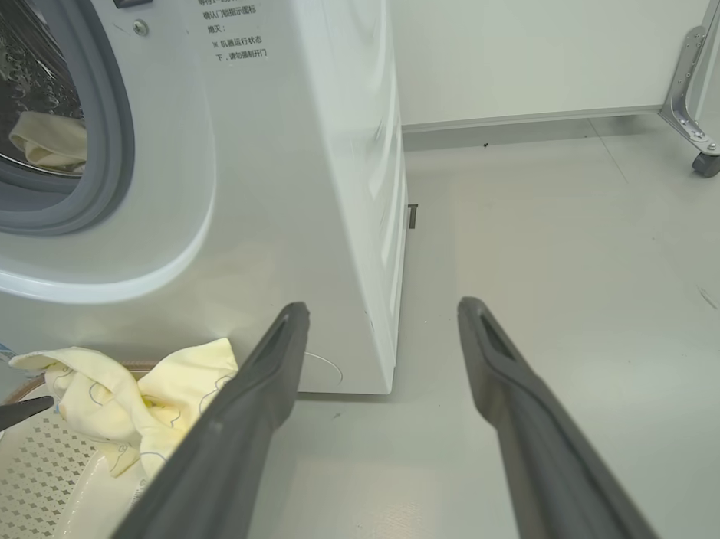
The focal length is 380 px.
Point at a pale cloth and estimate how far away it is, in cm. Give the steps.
Location: (49, 142)
Opposite edges: (45, 167), (53, 114)
Apparent span = √((53 - 45)² + (167 - 114)²) = 54 px
Physical span ≈ 5.9 cm
Distance from the camera = focal length × physical span / apparent span = 380 × 5.9 / 54 = 41.5 cm
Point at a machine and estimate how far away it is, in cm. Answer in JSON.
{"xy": [325, 180], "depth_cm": 25.5}
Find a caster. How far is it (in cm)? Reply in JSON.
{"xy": [708, 161], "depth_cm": 73.9}
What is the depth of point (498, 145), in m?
0.925
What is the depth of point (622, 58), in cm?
77.2
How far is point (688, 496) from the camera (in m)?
0.386
